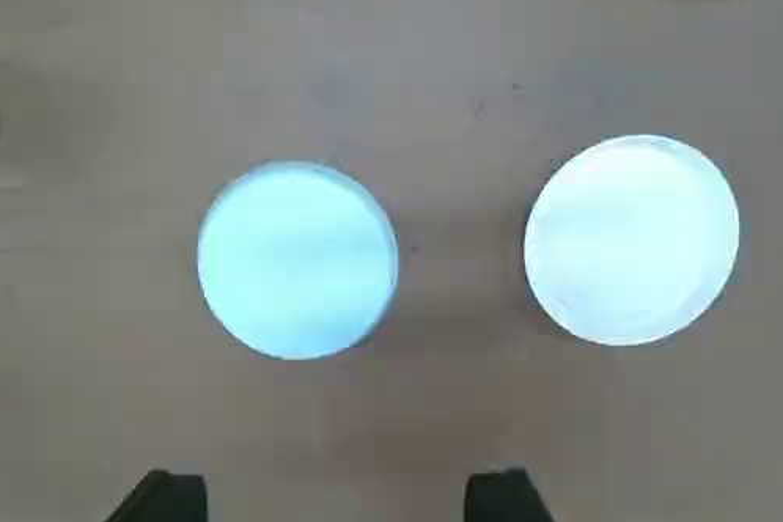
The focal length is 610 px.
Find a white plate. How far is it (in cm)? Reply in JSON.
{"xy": [631, 236], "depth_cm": 53.3}
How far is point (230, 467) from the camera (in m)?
0.608
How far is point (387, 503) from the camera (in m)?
0.615
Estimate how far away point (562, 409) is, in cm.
58.4
